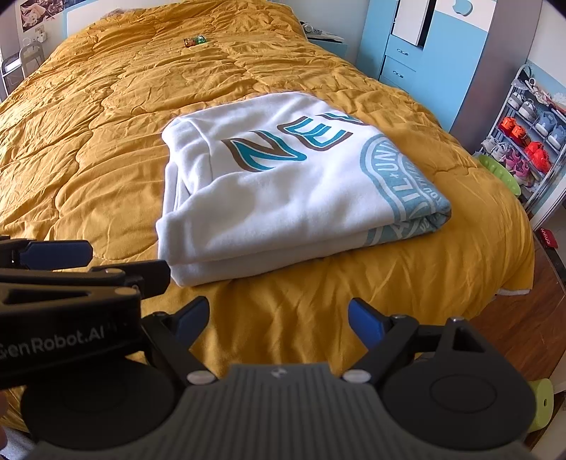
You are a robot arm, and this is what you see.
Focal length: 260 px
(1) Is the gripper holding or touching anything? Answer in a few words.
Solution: Nothing held; it looks empty.
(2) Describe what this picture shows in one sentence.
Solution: A black gripper is open in front of a folded white cloth with blue and brown designs, which lies on a bed with a mustard-yellow cover in a bedroom.
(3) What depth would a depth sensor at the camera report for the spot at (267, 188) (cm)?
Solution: 19.8cm
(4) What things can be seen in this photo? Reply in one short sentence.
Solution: A folded printed cloth, a bed with a yellow cover, a blue and white cabinet, a rack of shoes and a black gripper are in view.
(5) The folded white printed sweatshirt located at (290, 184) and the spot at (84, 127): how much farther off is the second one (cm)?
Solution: 16.4cm
